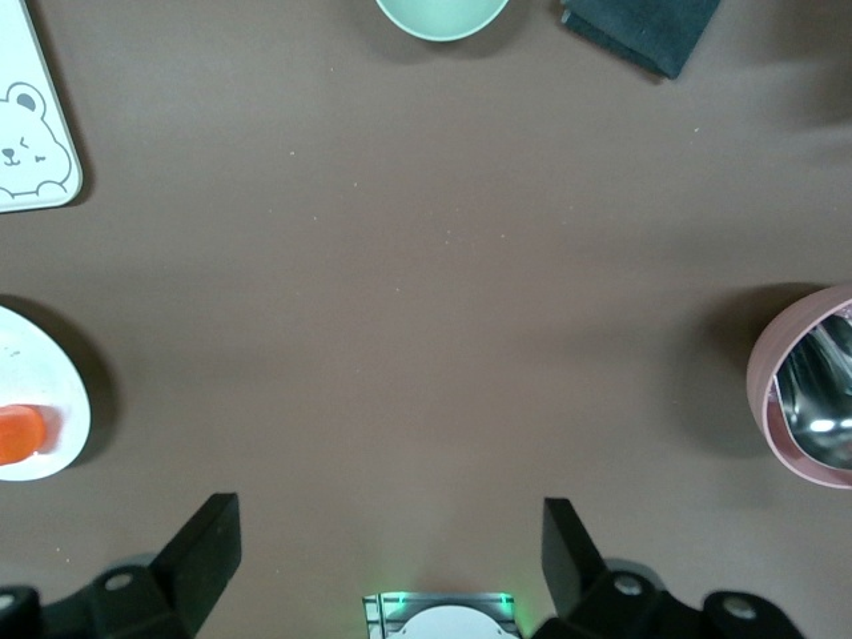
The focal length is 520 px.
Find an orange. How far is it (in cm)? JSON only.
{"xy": [21, 425], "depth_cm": 55.8}
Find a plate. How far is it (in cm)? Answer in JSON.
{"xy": [40, 378], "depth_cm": 57.7}
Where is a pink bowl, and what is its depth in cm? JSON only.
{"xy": [808, 312], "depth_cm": 44.1}
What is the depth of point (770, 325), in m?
0.484
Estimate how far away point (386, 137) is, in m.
0.477
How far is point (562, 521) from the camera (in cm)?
13.1
